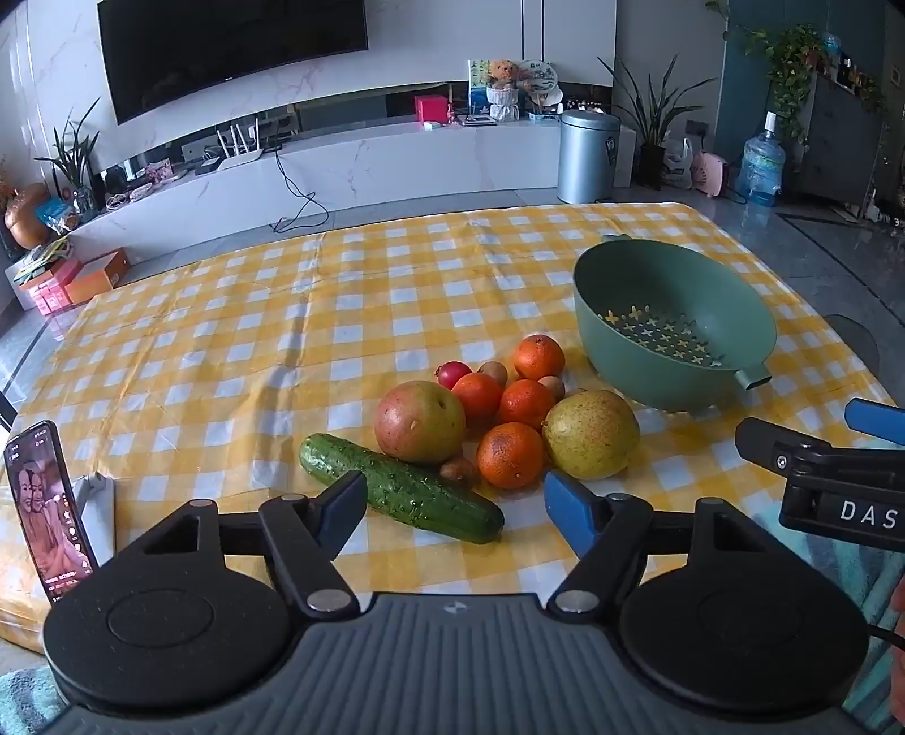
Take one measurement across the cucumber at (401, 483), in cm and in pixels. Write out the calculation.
True size ≈ 3.6 cm
Edges: (389, 515), (410, 464)
Size in pixels = √((410 − 389)² + (515 − 464)²) = 55 px
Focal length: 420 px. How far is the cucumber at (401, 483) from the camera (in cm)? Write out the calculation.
Depth = focal length × true size / size in pixels = 420 × 3.6 / 55 = 27.5 cm
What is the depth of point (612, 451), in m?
0.26
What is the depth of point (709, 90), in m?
1.67
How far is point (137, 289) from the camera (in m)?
0.55
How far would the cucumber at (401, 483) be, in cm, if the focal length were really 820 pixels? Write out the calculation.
Depth = focal length × true size / size in pixels = 820 × 3.6 / 55 = 53.7 cm
